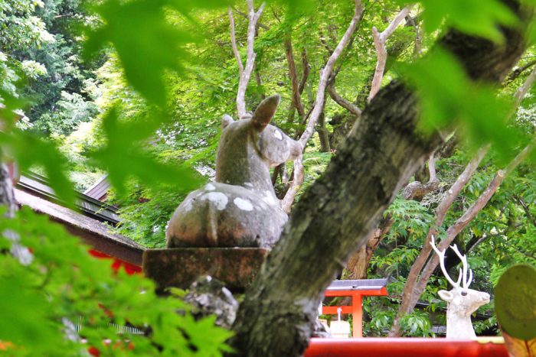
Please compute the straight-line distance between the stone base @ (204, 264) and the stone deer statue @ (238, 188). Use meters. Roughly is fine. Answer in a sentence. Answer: Measured in 3D, the distance from the stone base @ (204, 264) to the stone deer statue @ (238, 188) is 0.4 m.
